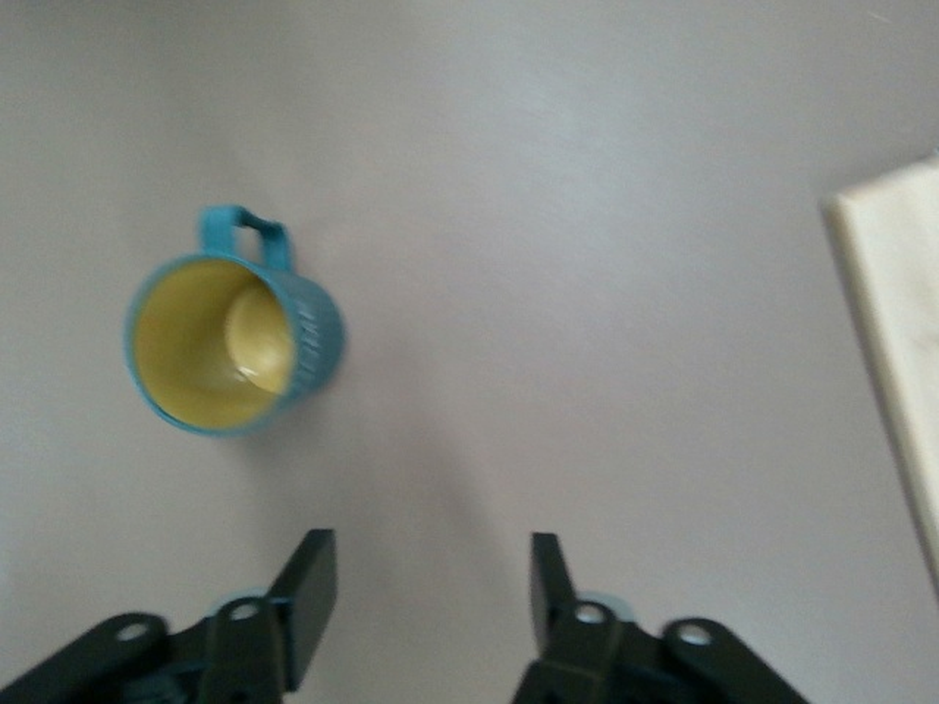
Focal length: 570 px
Q1. how far left-right is the cup relative to the hand
In centimetres, please. Tell me briefly.
A1. 12.4 cm to the left or so.

Q2. Report the distance the cup lies ahead of the fingertips along the gripper's heading. In centimetres, please. Tell me briefly.
A2. It's 16.5 cm.

Q3. Looking at the wrist camera feed, what's the up/down separation between the cup and the gripper's pointing line (centimetres)? Tell me briefly.
A3. Looks like 5.1 cm up.

